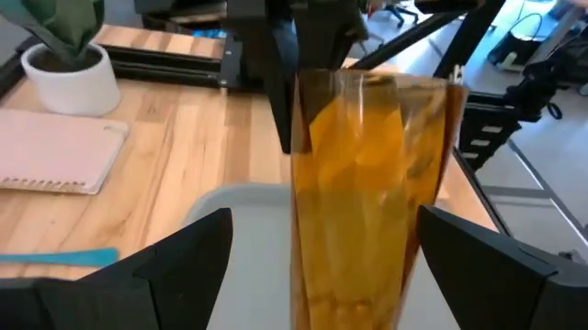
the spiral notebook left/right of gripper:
Left.
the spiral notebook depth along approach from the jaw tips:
25 cm.
